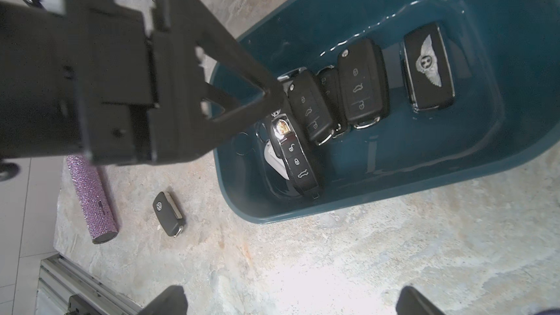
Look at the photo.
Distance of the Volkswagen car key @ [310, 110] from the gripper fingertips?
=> 15.0 centimetres.
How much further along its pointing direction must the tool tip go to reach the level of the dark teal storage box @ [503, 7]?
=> 11.5 centimetres.
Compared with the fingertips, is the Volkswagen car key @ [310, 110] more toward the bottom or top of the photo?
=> Top.
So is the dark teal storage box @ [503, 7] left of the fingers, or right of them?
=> Right.
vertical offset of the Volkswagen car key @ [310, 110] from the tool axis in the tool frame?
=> 3.9 centimetres up.
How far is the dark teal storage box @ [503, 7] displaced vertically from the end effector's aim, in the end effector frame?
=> 11.0 centimetres up.
